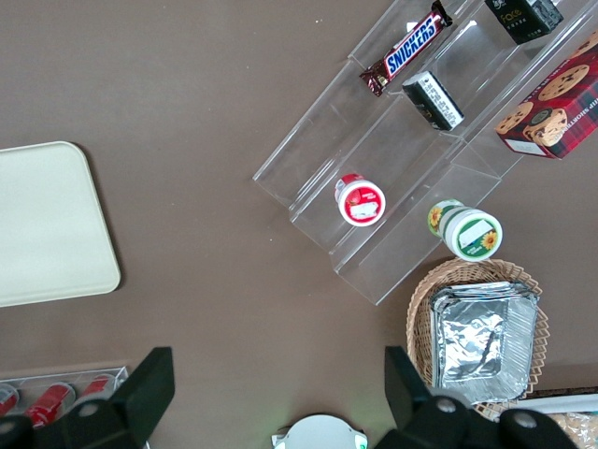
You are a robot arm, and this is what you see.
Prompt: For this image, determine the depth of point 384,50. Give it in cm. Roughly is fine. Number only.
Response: 54

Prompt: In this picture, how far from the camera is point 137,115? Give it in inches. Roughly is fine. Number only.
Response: 22

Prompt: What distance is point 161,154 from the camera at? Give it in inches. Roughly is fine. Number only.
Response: 23

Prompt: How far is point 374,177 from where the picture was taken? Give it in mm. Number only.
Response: 604

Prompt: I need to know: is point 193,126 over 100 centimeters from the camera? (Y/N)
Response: N.

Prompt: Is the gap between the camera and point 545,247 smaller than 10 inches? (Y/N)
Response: N.

